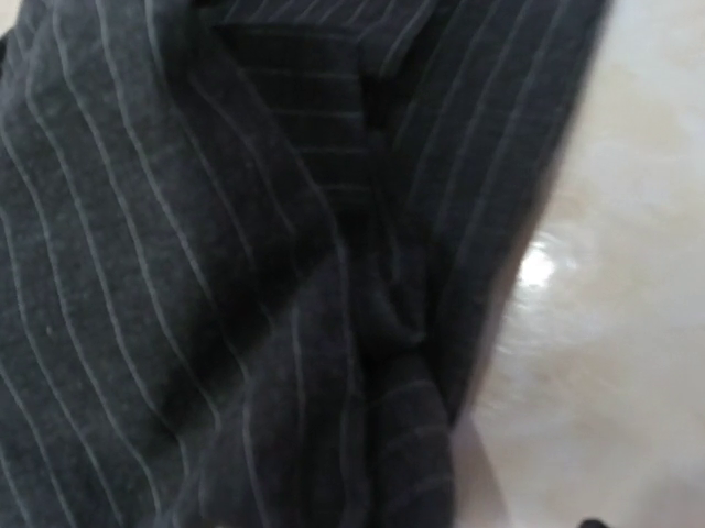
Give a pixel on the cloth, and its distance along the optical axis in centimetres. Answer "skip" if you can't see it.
(x=221, y=276), 12 centimeters
